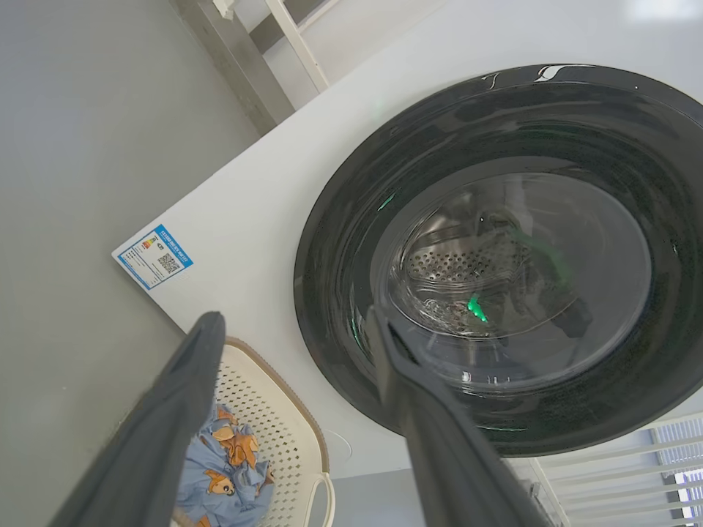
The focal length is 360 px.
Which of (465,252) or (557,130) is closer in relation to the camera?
(557,130)

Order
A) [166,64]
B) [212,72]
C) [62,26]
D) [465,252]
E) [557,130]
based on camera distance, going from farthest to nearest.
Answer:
[212,72]
[166,64]
[62,26]
[465,252]
[557,130]

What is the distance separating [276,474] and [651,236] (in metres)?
0.55

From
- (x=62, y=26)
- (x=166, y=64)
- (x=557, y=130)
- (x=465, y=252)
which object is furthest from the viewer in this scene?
(x=166, y=64)

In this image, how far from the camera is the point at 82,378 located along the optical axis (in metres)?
0.39

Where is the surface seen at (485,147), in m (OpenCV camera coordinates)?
(0.118, -0.103, 0.335)

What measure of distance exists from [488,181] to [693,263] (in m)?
0.20

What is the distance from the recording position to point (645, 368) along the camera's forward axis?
43.0cm

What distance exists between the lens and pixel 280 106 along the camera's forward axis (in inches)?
35.67

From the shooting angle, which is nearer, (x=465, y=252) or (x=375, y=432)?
(x=465, y=252)

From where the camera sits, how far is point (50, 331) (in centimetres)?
37.7

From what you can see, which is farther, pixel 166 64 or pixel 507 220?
pixel 166 64

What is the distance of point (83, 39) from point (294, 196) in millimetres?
573

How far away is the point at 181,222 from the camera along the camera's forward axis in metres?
0.41

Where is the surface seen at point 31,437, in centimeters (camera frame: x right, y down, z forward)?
(-32.7, 18.0, 32.7)

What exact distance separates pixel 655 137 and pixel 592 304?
0.662 ft

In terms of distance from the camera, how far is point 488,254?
457 mm

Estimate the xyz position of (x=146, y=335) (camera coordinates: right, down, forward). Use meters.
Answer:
(-0.292, 0.104, 0.484)

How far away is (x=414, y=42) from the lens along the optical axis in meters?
0.32

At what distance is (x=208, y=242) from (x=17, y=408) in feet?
0.85

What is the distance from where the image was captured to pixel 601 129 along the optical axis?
320mm

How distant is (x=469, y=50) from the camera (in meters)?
0.31

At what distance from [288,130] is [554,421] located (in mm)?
468
